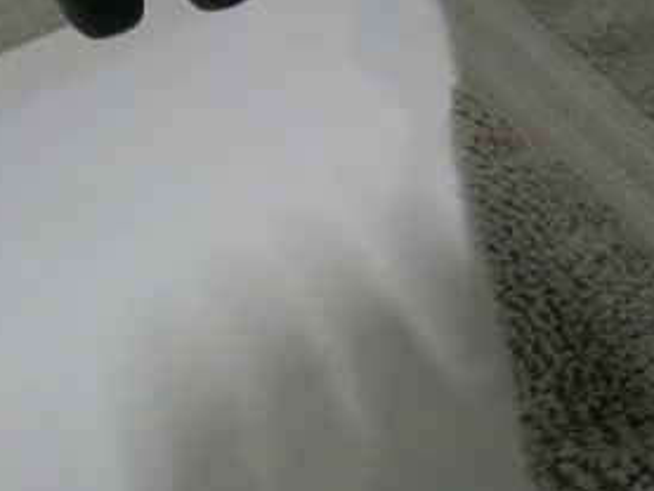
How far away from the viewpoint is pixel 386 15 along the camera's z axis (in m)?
0.510

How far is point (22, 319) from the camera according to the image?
0.379m

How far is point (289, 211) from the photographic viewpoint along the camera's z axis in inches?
15.35

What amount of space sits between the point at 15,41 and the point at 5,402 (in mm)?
397

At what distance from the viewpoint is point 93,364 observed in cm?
35.2

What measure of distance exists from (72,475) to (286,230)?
0.403ft

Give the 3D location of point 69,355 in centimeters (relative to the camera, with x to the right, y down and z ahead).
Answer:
(-9.2, 4.0, 35.8)

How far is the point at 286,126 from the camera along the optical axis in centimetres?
43.9

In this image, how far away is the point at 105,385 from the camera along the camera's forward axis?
1.124 feet

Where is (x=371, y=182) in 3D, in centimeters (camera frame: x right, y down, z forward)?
(2.0, -2.6, 39.3)

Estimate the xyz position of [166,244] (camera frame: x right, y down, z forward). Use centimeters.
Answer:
(-6.4, -0.1, 39.3)

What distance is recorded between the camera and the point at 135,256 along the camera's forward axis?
15.48 inches

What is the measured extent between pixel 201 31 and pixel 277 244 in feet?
0.752

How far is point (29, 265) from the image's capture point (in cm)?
40.5

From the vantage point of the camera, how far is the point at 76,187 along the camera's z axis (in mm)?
447
